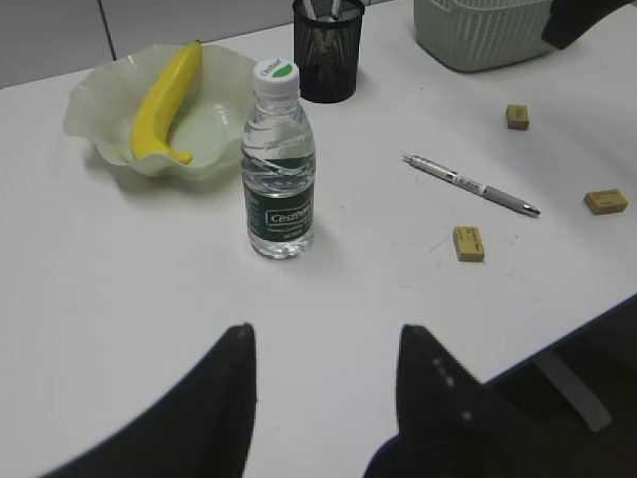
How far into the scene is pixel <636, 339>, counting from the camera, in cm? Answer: approximately 118.7 centimetres
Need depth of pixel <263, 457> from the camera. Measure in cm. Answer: approximately 34.8 centimetres
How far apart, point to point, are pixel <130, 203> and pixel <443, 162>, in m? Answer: approximately 0.325 metres
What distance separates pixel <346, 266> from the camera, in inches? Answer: approximately 18.0 inches
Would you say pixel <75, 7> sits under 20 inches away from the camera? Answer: no
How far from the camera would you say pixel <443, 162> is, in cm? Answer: approximately 55.5 centimetres
